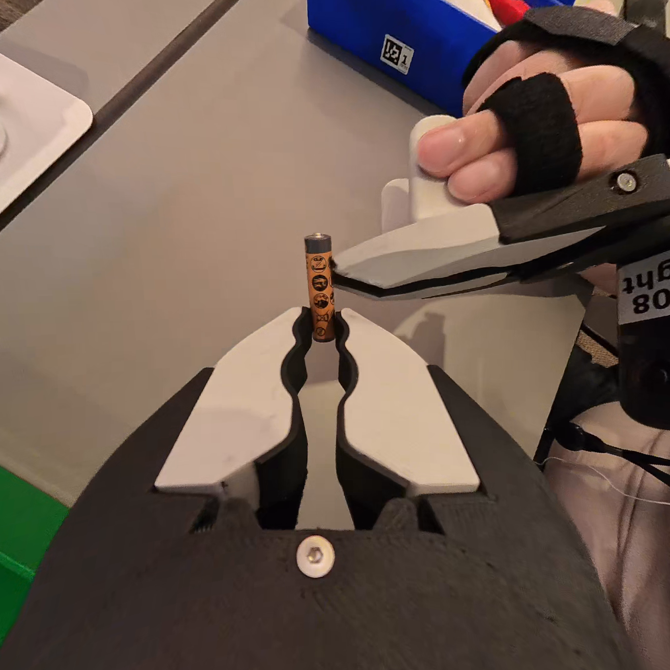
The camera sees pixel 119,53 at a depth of thirty-eight centimetres.
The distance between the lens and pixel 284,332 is eleven centimetres.
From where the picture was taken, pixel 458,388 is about nine centimetres away.
